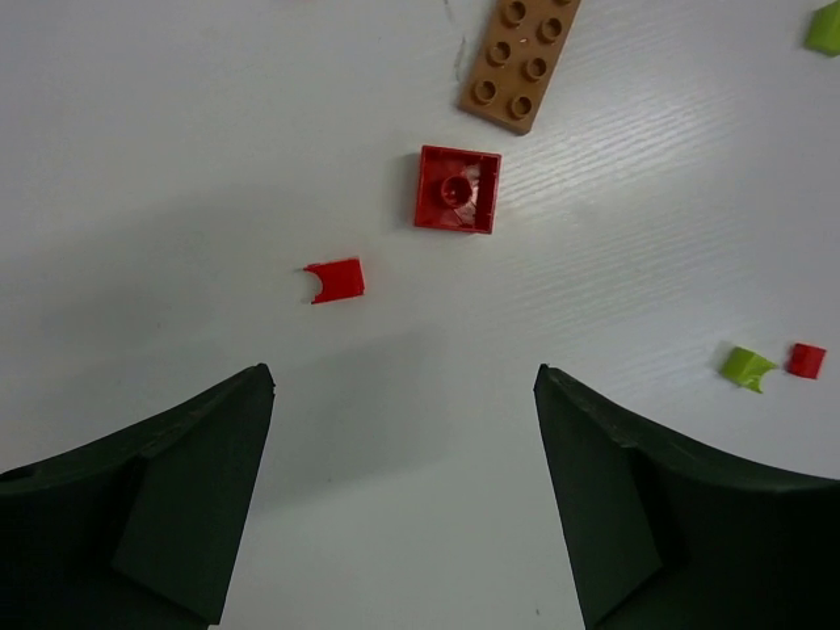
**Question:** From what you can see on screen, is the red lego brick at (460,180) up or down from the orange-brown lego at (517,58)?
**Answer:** Down.

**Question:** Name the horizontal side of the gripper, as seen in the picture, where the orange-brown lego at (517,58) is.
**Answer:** Right.

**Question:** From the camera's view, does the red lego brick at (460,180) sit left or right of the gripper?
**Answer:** Right.

